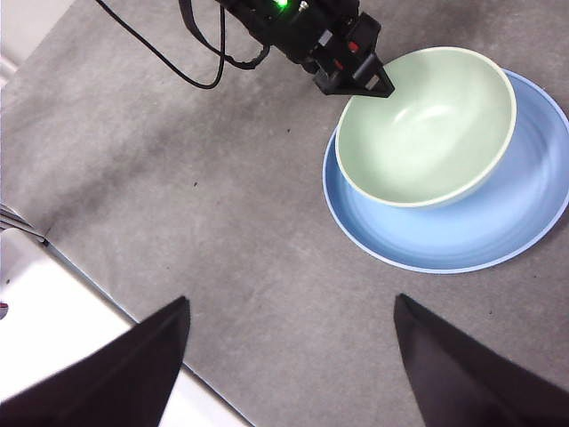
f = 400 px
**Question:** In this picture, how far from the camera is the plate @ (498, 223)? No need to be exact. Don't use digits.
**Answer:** three hundred twenty-seven millimetres

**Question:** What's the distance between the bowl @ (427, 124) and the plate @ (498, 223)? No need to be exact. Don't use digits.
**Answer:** one hundred seven millimetres

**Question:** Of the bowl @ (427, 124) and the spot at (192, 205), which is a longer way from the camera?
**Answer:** the spot at (192, 205)

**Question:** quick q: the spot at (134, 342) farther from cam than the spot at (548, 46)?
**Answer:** no

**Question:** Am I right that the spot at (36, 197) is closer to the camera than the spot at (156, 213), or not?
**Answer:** no

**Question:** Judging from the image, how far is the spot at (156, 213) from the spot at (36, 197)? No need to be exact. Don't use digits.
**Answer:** two hundred twelve millimetres

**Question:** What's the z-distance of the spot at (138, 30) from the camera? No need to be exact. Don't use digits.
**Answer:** six hundred twenty-two millimetres

